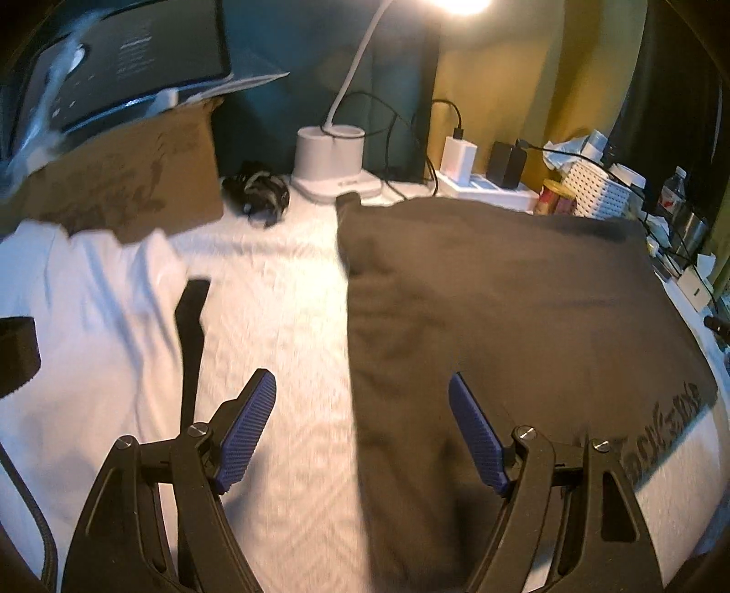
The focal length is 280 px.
[request] Work out how far pixel x=360, y=527 is from the camera's viewpoint. Report lengths in mm.
[reply] around 99 millimetres
[request] So how far away from us is pixel x=550, y=321 in this picture in mm?
[reply] around 198 millimetres
[request] does the camera sit more than 300 millimetres from pixel x=291, y=367
[reply] no
[request] So how far away from us is pixel x=503, y=365 in this picture in mm?
[reply] around 159 millimetres
[request] So how far is pixel x=216, y=362 from pixel x=360, y=527 in mm?
[reply] around 124 millimetres
[request] What's the range from the camera to pixel x=507, y=328 in mm?
[reply] around 185 millimetres
[request] Give me the range from the camera to pixel x=216, y=362. Report lengths in mm.
[reply] around 151 millimetres
